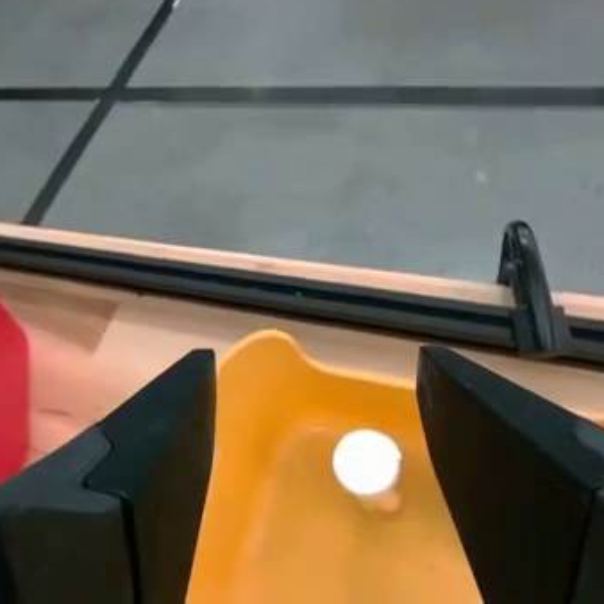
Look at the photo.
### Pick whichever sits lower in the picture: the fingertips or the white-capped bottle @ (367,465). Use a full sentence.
The white-capped bottle @ (367,465) is lower in the picture.

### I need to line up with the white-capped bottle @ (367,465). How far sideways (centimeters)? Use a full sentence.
Centering the tool tip on the white-capped bottle @ (367,465) calls for a sideways translation of 2.7 centimeters to the right.

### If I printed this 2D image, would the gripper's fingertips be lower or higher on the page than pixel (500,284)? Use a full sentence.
The gripper's fingertips are lower in the 2D image.

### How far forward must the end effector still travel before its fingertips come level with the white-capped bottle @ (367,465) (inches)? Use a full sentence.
Looking down the gripper's axis, the fingertips are behind the white-capped bottle @ (367,465) by 3.9 inches.

